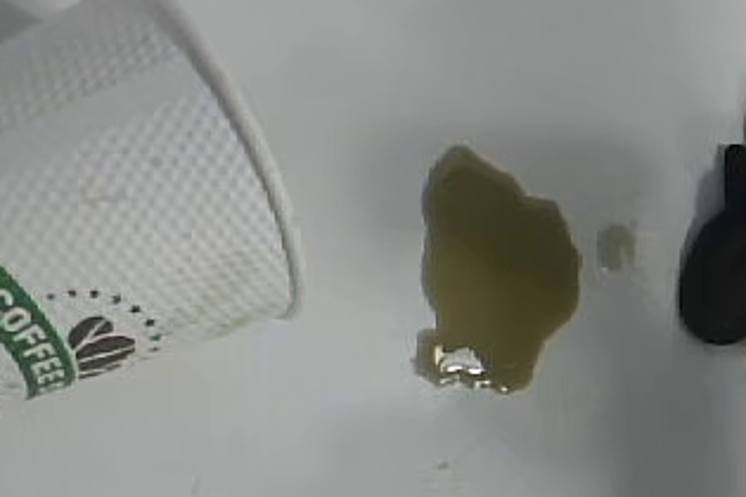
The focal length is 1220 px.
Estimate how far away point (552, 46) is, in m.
0.408
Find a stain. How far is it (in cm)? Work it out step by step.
Position in the image: (498, 249)
Edges: (493, 389), (503, 173)
Span in the image = √((503 − 493)² + (389 − 173)²) = 216 px
True span ≈ 7.1 cm
Distance = focal length × true span / span in the image = 1220 × 7.1 / 216 = 40.1 cm
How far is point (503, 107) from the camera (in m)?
0.403
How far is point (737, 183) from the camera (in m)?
0.407
